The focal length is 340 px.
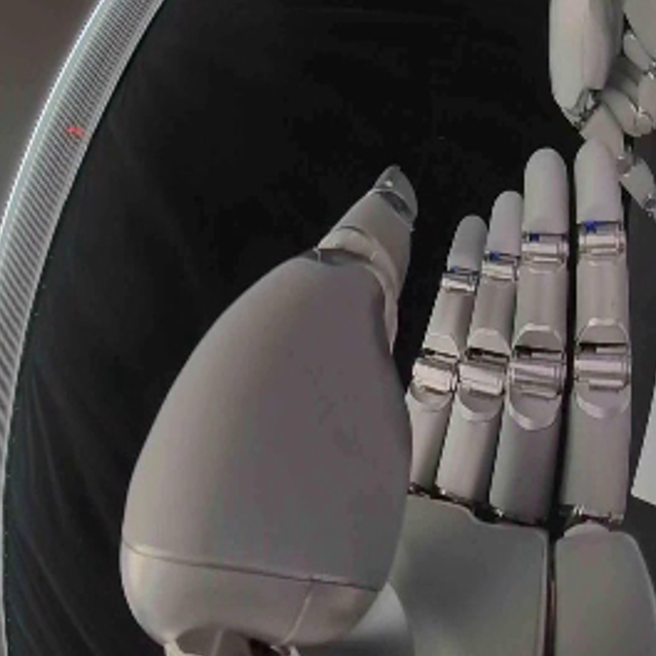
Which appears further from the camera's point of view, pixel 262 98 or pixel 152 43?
pixel 152 43

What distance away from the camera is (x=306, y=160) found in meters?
0.68

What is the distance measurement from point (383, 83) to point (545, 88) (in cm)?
35.3

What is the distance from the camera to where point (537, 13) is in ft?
1.80

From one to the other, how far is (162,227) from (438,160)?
0.66 meters

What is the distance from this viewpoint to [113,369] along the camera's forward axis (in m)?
0.77

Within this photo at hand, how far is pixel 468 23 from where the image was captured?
0.61 m

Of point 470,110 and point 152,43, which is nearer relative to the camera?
point 470,110

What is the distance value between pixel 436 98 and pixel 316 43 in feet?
1.13

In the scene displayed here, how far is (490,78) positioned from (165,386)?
88.4 centimetres

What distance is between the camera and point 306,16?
0.76 metres

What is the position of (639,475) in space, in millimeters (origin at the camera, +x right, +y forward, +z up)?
(224, 171, -94)

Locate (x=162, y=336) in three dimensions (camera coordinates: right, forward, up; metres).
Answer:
(-0.377, 0.726, -0.020)

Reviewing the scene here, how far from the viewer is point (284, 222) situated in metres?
0.67

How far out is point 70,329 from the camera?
0.85 meters

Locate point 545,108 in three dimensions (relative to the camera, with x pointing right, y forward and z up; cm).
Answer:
(43.1, 52.6, 35.3)

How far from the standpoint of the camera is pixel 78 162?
3.204 ft

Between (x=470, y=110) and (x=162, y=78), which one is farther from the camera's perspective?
(x=162, y=78)

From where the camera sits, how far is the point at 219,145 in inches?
30.12

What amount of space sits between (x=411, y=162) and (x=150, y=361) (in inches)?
26.23

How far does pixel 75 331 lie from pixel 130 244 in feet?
0.93
